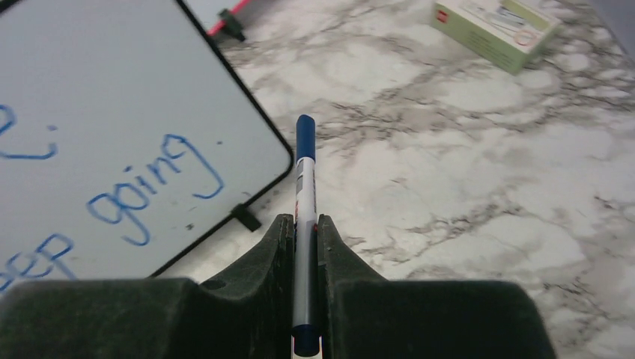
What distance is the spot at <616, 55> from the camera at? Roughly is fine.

about 13 inches

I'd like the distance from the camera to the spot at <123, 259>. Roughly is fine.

about 11 inches

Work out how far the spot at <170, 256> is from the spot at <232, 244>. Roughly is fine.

about 2 inches

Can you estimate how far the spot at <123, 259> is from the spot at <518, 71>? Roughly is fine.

about 16 inches

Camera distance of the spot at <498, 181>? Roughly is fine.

about 12 inches

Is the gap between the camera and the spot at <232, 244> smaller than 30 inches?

yep

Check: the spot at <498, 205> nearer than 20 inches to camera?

yep

